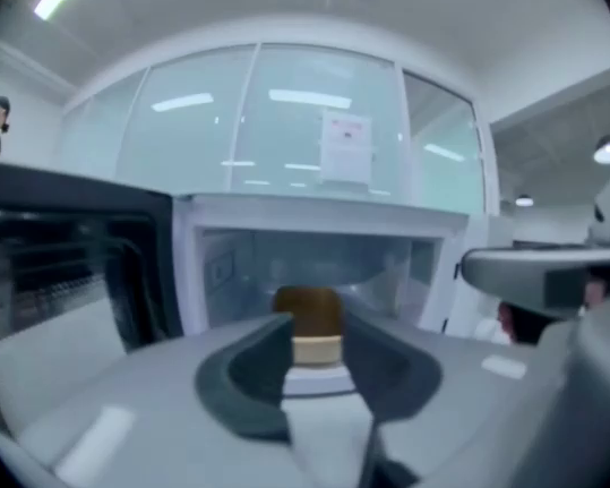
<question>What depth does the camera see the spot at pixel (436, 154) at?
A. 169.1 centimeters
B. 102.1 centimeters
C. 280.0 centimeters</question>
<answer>B</answer>
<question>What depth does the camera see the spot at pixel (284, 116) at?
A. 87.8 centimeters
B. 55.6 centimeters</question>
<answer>A</answer>
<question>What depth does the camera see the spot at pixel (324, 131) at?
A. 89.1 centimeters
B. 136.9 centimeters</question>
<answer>A</answer>
